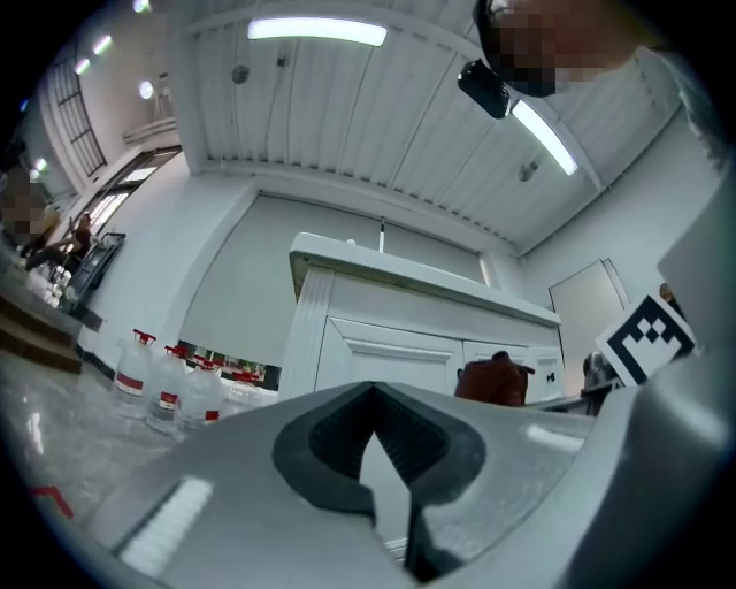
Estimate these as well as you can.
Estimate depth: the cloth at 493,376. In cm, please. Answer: 13.3 cm
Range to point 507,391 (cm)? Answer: 13.2 cm
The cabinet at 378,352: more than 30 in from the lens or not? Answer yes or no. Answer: no
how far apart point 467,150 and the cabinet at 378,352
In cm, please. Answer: 247.7 cm
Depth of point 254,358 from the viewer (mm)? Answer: 1300 mm
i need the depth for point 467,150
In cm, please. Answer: 152.5 cm
